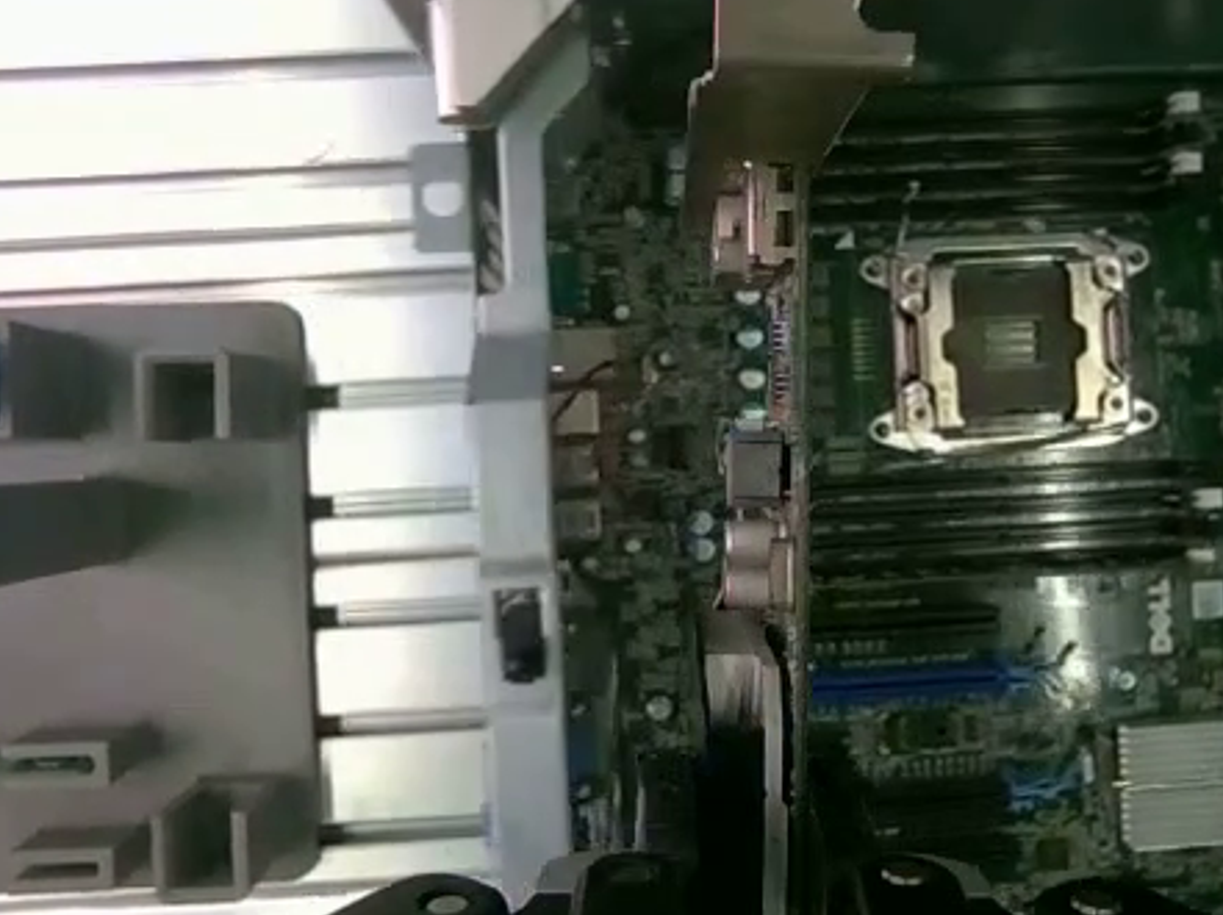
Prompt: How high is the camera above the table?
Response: 16 inches

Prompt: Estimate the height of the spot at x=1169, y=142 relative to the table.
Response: 1 inch

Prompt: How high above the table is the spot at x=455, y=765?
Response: 0 inches

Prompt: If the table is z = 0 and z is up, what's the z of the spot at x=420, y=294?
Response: 0 inches

